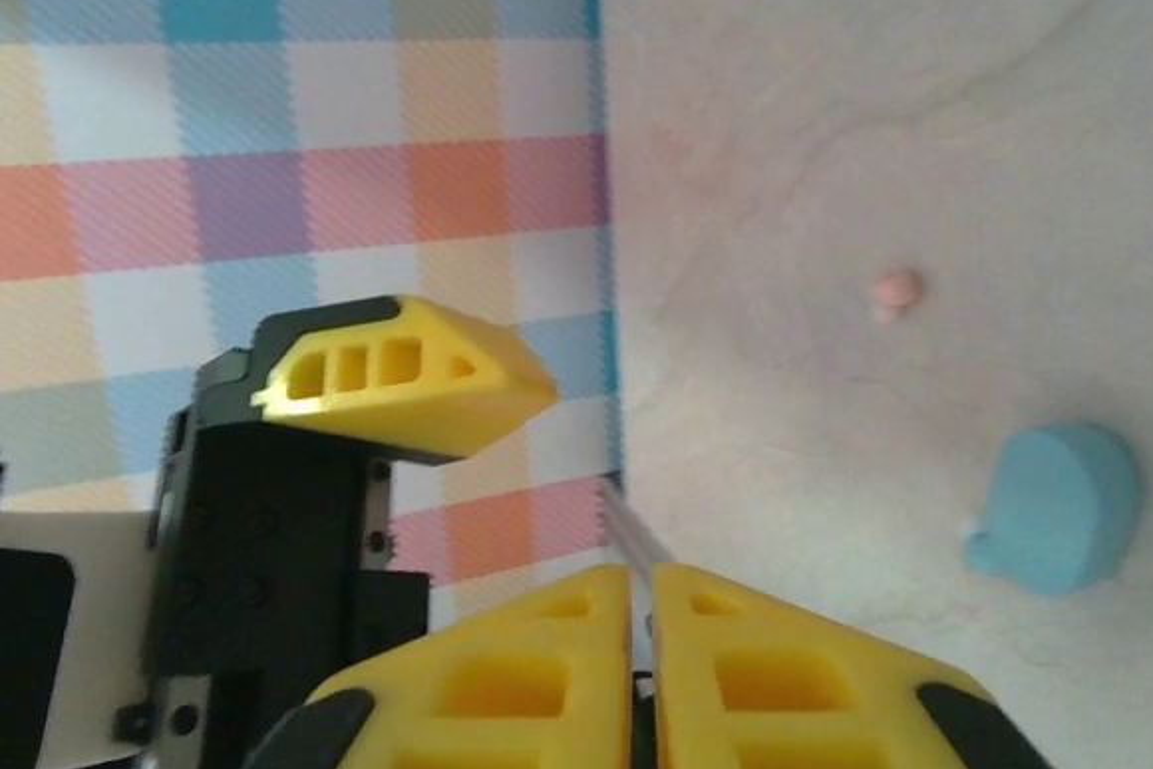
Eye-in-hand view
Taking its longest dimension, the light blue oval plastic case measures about six centimetres.
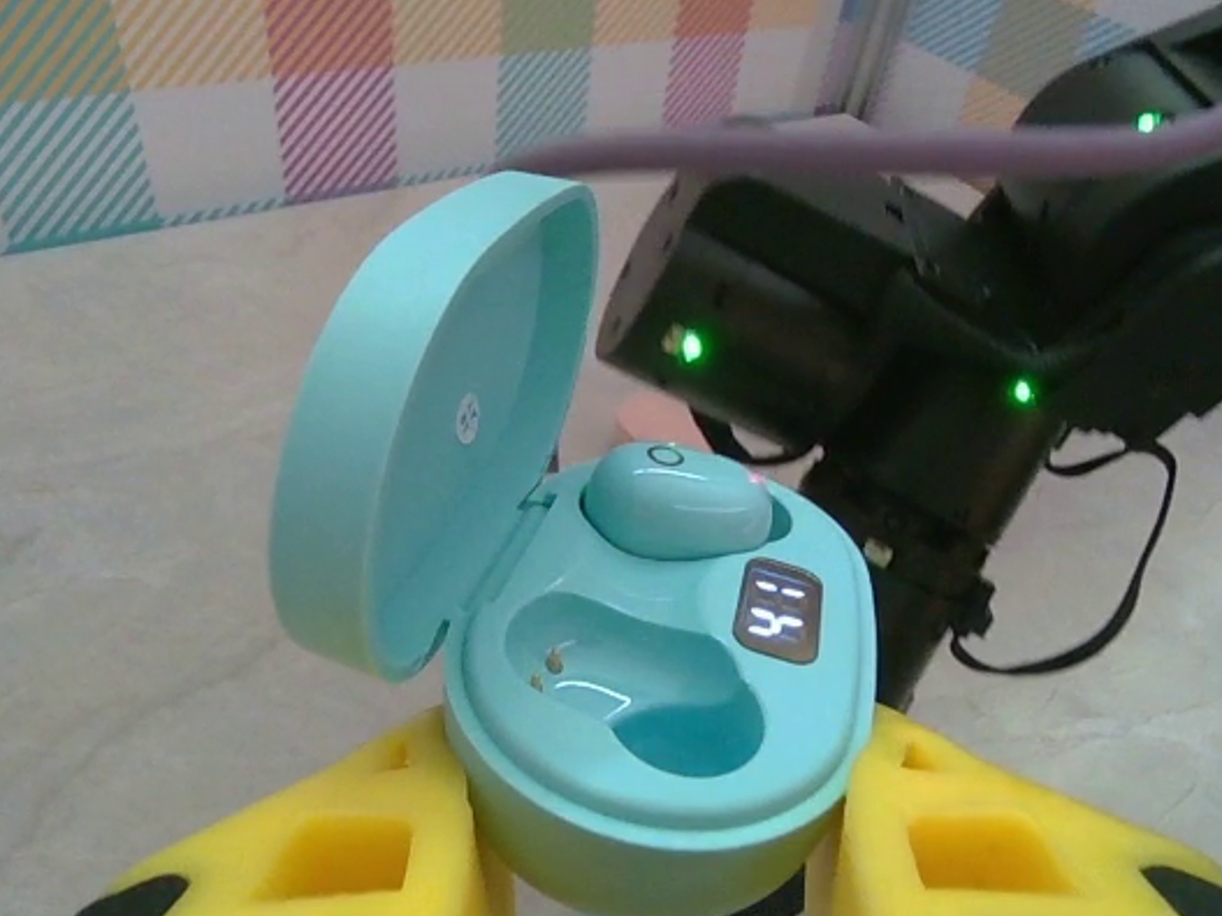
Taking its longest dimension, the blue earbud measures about two centimetres.
